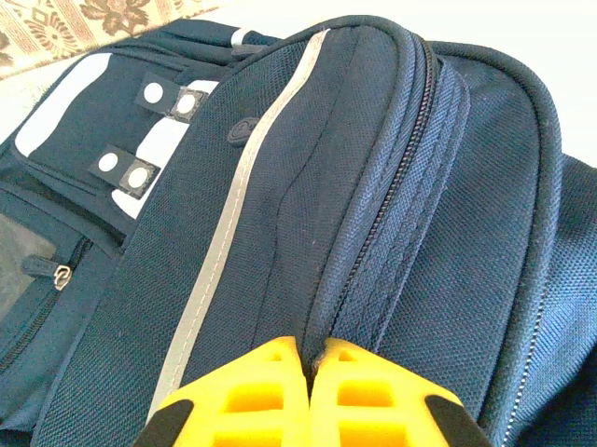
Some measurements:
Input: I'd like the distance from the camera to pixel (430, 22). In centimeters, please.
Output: 41.5 centimeters
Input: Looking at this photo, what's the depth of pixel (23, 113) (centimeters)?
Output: 34.7 centimeters
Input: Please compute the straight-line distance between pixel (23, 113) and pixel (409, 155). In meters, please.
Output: 0.399 meters
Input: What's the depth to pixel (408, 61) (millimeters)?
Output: 100 millimeters
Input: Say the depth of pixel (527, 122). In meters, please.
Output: 0.103 meters
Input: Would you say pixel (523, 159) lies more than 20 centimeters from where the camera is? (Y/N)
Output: N
